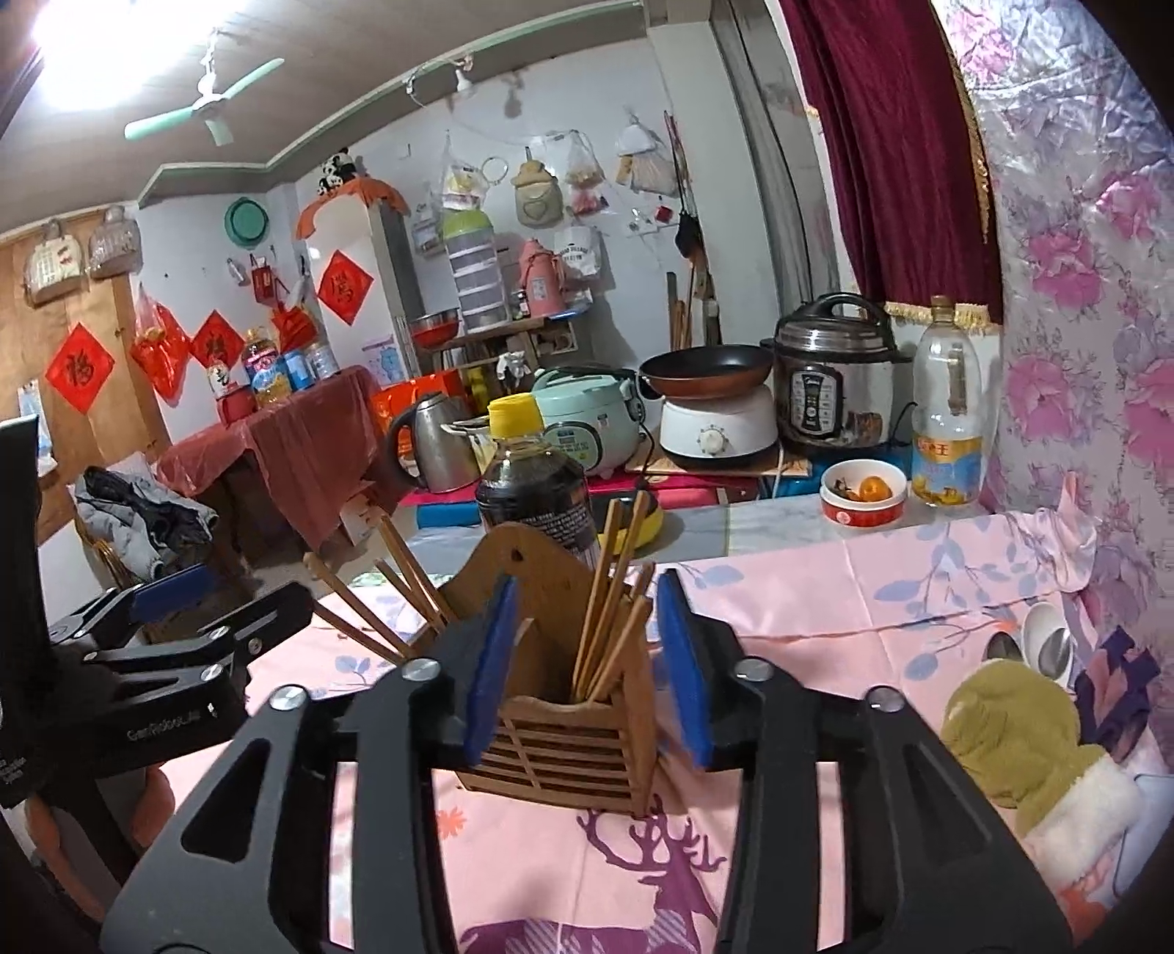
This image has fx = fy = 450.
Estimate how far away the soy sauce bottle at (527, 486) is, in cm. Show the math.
Real span ≈ 7.1 cm
Edge pixels: (476, 497), (584, 475)
Apparent span = sqrt((584 - 476)^2 + (497 - 475)^2) = 110 px
Distance from the camera = focal length * real span / apparent span = 450 * 7.1 / 110 = 29.0 cm
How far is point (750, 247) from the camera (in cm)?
181.1
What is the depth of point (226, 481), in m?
1.68
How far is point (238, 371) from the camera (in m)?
1.41
